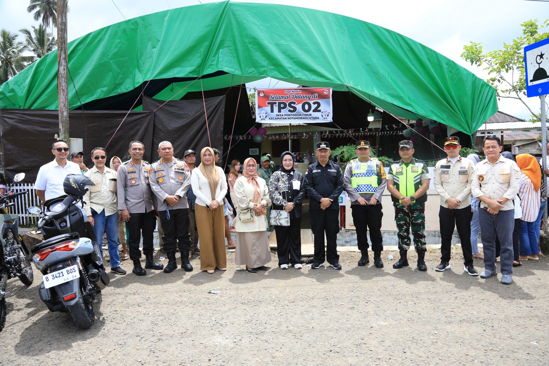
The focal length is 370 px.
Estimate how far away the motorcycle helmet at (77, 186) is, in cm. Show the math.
Edge pixels: (63, 185), (95, 185)
Actual size ≈ 34.3 cm
Size in the image = 95 − 63 = 32 px
Distance from the camera = focal length × actual size / size in the image = 370 × 34.3 / 32 = 396.6 cm
